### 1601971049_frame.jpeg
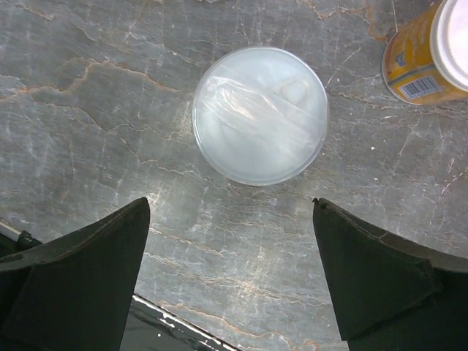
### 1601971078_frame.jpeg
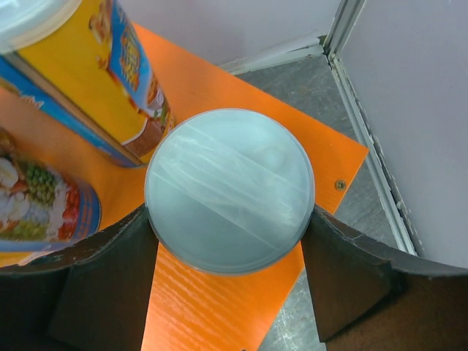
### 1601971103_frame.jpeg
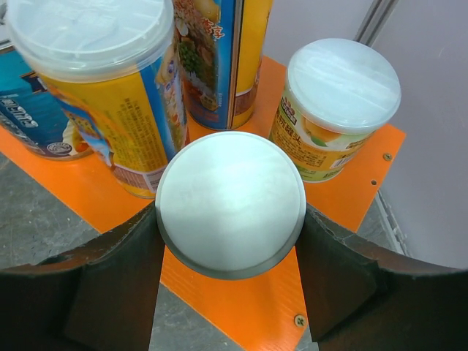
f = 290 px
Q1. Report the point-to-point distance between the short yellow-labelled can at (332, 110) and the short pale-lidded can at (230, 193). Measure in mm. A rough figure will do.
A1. about 91mm

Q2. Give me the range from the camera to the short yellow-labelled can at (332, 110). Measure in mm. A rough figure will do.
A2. about 172mm

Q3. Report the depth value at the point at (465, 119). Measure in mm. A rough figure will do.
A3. about 445mm

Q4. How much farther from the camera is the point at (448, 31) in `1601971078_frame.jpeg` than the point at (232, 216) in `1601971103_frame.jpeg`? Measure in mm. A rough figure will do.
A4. 249mm

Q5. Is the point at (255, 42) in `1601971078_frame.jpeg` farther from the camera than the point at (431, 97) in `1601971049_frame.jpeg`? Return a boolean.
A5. true

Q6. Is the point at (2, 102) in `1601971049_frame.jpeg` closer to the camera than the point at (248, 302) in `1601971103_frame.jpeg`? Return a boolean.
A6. false

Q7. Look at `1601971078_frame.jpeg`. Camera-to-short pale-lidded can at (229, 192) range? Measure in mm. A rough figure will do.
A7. about 121mm

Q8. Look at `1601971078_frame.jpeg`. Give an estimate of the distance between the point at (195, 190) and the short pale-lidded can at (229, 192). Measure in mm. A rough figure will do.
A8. about 14mm

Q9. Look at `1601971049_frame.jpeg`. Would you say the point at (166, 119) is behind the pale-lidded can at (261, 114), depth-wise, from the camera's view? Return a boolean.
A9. true

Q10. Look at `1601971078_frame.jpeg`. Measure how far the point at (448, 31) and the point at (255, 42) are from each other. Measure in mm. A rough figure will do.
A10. about 333mm

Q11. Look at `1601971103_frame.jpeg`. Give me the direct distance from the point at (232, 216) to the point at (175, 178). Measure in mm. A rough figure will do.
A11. about 30mm

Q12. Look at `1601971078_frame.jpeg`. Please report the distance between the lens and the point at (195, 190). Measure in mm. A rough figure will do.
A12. about 122mm

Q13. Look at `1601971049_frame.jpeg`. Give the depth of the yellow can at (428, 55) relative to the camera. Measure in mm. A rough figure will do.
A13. about 168mm

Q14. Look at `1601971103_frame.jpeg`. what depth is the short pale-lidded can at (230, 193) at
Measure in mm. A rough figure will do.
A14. about 123mm

